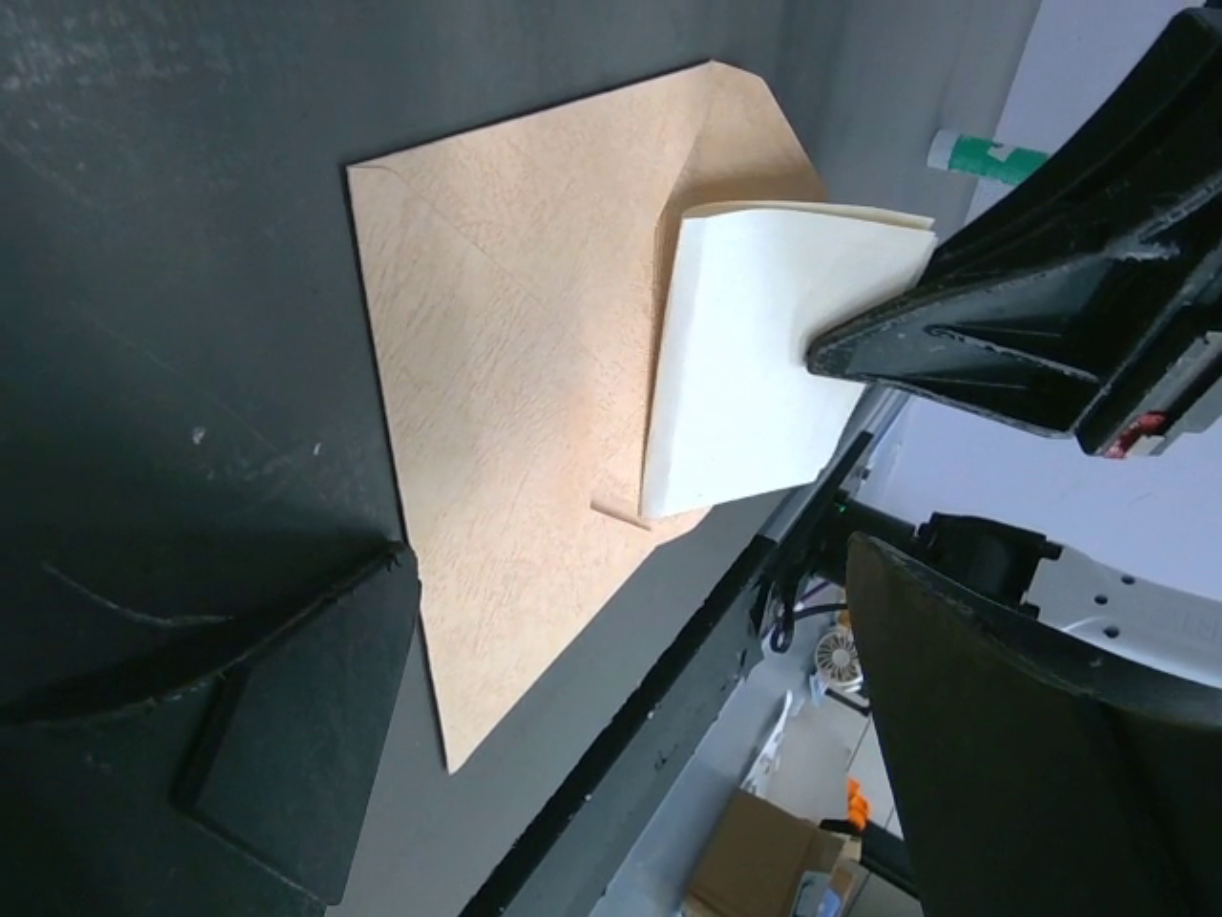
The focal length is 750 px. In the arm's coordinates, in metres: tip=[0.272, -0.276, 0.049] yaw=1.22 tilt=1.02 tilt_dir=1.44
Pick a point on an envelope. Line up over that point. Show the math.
Envelope: pixel (516, 239)
Spot straight below the gripper: (479, 487)
Gap right in the picture ≈ 0.018 m
Gap up in the picture ≈ 0.051 m
Picture right, in the arm's axes = (cos(yaw), sin(yaw)) = (cos(1.22), sin(1.22)) = (0.344, 0.939)
Picture up, in the arm's axes = (-sin(yaw), cos(yaw)) = (-0.939, 0.344)
Move = gap right * picture right + gap up * picture up = 0.018 * (0.344, 0.939) + 0.051 * (-0.939, 0.344) = (-0.042, 0.034) m
Target = tip + move = (0.272, -0.276) + (-0.042, 0.034) = (0.230, -0.242) m
Distance to move = sqrt((-0.042)^2 + 0.034^2) = 0.054 m
Lined up already (within 0.02 m)? 0.054 >= 0.02, so no
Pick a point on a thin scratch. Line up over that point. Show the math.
Thin scratch: pixel (52, 572)
Spot straight below the gripper: (479, 487)
Gap right in the picture ≈ -0.074 m
Gap up in the picture ≈ 0.041 m (measured parallel to the ground, though from here the point appears below the landing spot)
Picture right, in the arm's axes = (cos(yaw), sin(yaw)) = (cos(1.22), sin(1.22)) = (0.344, 0.939)
Picture up, in the arm's axes = (-sin(yaw), cos(yaw)) = (-0.939, 0.344)
Move = gap right * picture right + gap up * picture up = -0.074 * (0.344, 0.939) + 0.041 * (-0.939, 0.344) = (-0.064, -0.055) m
Target = tip + move = (0.272, -0.276) + (-0.064, -0.055) = (0.208, -0.331) m
Distance to move = sqrt((-0.064)^2 + (-0.055)^2) = 0.084 m
Lined up already (within 0.02 m)? 0.084 >= 0.02, so no
